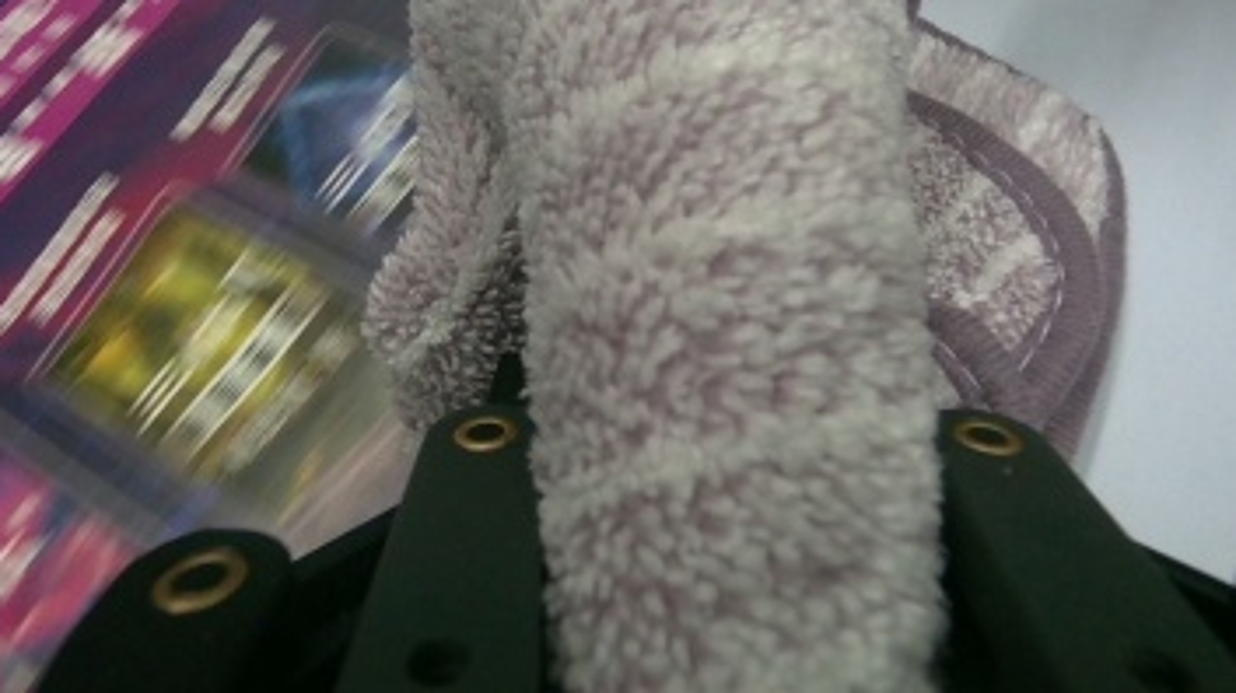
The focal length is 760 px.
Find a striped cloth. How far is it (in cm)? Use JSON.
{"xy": [716, 288], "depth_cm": 5.9}
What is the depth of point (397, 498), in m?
0.111
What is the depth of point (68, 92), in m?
0.158
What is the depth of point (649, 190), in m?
0.063
